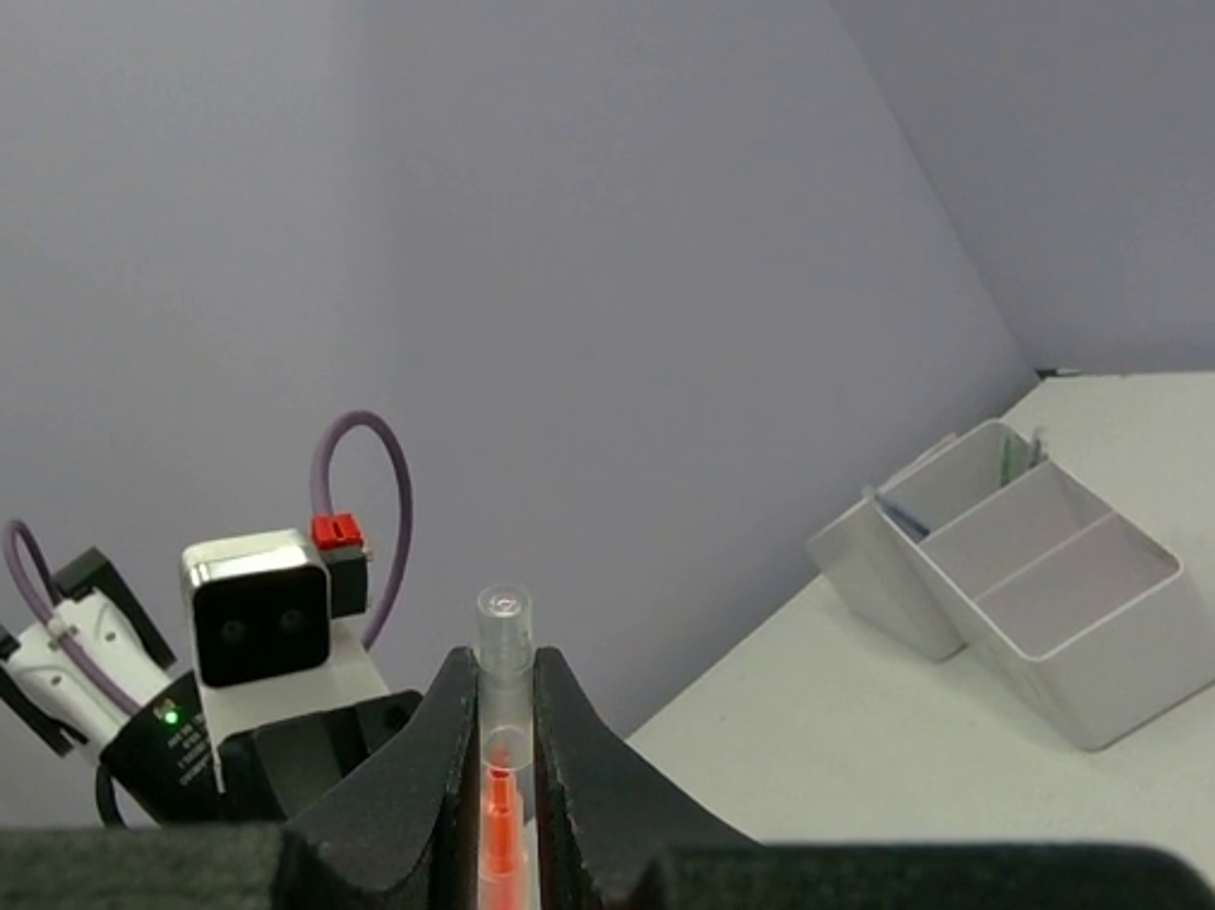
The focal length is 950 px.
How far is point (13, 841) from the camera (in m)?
0.03
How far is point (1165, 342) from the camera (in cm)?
79.6
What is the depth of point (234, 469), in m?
0.79
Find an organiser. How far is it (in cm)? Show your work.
Position in the image: (1024, 570)
Edges: (886, 483), (1170, 705)
Apparent size = √((1170 − 886)² + (705 − 483)²) = 360 px
Actual size ≈ 20.1 cm
Distance = focal length × actual size / apparent size = 950 × 20.1 / 360 = 53.0 cm
